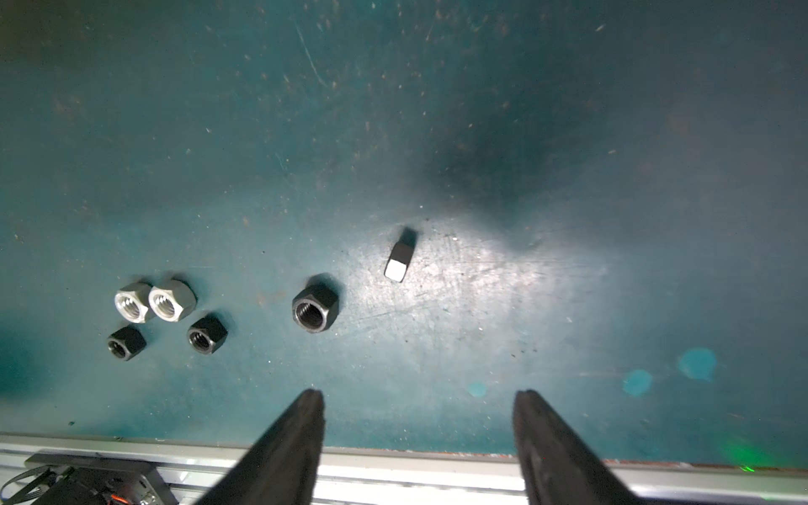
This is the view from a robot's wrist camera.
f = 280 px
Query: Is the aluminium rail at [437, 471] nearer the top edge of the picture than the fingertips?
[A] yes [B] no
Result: [B] no
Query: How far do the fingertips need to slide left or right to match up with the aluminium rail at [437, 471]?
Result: 1.8 centimetres right
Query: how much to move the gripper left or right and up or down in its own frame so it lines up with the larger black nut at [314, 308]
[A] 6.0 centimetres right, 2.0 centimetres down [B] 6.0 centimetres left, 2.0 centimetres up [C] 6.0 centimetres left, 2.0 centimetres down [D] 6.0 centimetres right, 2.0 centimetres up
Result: [C] 6.0 centimetres left, 2.0 centimetres down
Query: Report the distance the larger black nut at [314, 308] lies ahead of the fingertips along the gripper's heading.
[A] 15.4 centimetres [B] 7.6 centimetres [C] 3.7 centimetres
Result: [B] 7.6 centimetres
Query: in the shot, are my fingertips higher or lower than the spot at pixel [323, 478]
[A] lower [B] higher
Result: [B] higher
